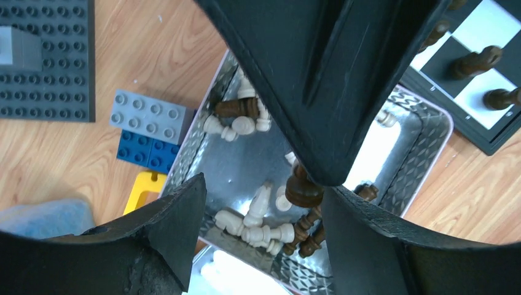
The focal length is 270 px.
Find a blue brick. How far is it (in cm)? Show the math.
Pixel: (134, 147)
Edges: (119, 144), (150, 152)
Size in the image = sqrt((150 - 119)**2 + (152 - 144)**2) = 32 px
Physical size ~ 3.1 cm
Distance = focal length * physical size / size in the image = 270 * 3.1 / 32 = 26.2 cm
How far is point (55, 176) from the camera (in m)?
0.277
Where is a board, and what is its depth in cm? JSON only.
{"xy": [485, 23], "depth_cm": 20.1}
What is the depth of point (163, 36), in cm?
25.2
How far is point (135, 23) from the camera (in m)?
0.254
